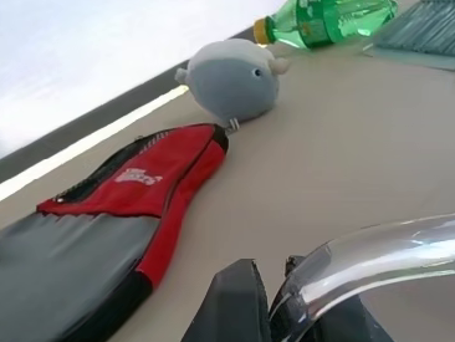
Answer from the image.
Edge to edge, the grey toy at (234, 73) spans 7.8 centimetres.
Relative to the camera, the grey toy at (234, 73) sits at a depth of 41.4 centimetres.
